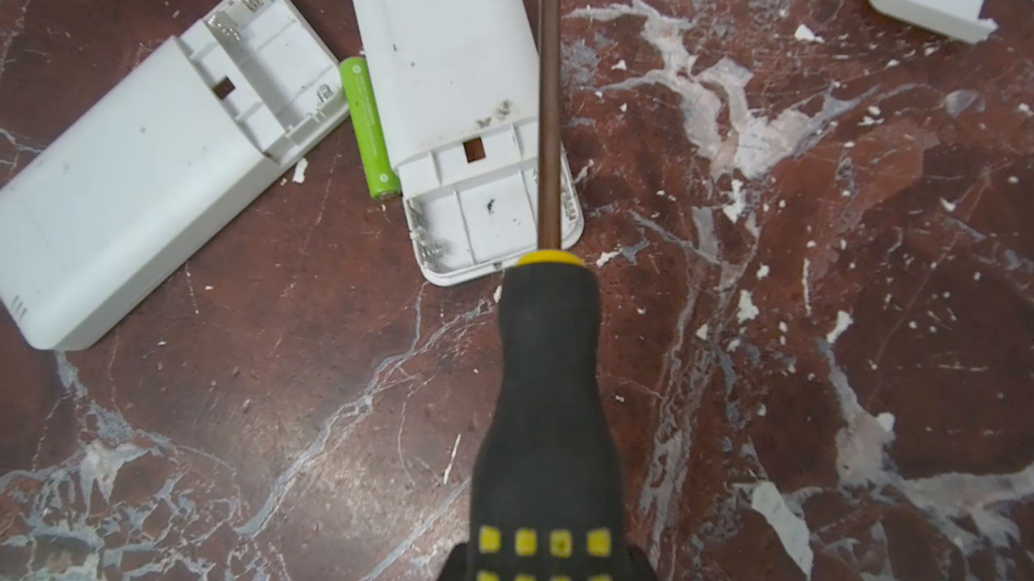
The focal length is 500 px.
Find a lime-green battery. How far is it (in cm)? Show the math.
Pixel: (383, 184)
Edges: (348, 59), (387, 197)
Span in pixels = sqrt((387 - 348)^2 + (197 - 59)^2) = 143 px
Actual span: about 4.5 cm
Distance = focal length * actual span / span in pixels = 500 * 4.5 / 143 = 15.7 cm
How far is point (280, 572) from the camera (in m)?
0.161
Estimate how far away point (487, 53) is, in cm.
15.6
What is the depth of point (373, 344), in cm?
16.6
